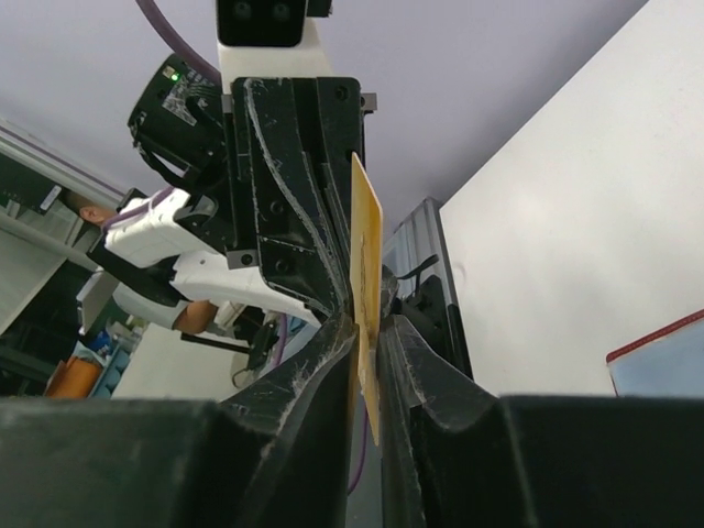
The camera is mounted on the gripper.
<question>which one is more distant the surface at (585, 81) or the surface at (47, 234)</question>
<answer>the surface at (47, 234)</answer>
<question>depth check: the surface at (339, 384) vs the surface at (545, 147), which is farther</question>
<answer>the surface at (545, 147)</answer>
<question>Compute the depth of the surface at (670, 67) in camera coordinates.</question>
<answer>44.3 centimeters</answer>
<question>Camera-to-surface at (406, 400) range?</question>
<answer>7.8 centimeters</answer>
